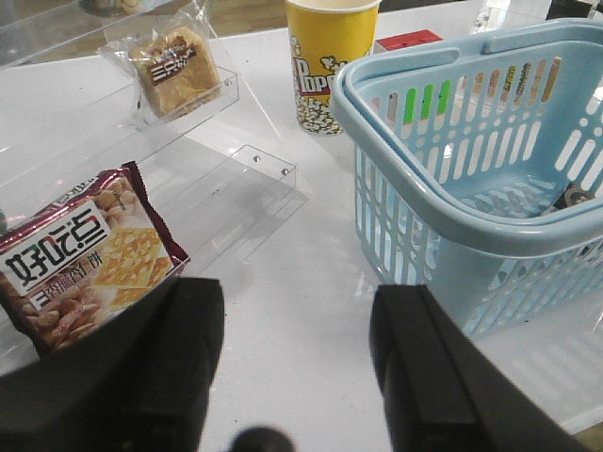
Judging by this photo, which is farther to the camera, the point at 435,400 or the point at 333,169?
the point at 333,169

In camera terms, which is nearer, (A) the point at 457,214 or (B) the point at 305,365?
(A) the point at 457,214

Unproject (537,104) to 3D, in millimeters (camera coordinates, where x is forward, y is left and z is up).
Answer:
(503, -254, 109)

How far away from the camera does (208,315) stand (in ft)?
0.331

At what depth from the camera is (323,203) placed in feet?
1.791

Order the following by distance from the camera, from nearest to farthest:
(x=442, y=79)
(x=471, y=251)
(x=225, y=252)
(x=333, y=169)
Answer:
1. (x=471, y=251)
2. (x=442, y=79)
3. (x=225, y=252)
4. (x=333, y=169)

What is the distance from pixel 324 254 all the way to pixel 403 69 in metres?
0.201

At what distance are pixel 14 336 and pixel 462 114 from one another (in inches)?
18.62

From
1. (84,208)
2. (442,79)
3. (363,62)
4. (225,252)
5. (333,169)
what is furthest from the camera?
(333,169)

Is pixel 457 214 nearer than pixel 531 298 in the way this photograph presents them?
Yes

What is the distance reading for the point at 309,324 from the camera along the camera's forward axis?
428 mm

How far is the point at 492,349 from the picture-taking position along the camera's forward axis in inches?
16.04

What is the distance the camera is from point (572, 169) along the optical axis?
1.717 ft

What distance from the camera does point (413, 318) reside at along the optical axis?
0.098 meters

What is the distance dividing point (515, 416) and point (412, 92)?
40.0cm

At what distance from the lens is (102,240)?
379 millimetres

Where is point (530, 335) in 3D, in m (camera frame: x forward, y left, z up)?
(0.416, -0.204, -0.117)

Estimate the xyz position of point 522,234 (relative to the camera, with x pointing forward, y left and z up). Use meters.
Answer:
(0.257, -0.122, -0.016)

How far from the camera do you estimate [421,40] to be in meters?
0.649

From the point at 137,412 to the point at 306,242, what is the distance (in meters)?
0.427

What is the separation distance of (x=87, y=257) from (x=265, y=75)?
1.602ft

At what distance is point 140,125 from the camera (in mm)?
466

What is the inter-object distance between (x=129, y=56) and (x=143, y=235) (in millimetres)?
167
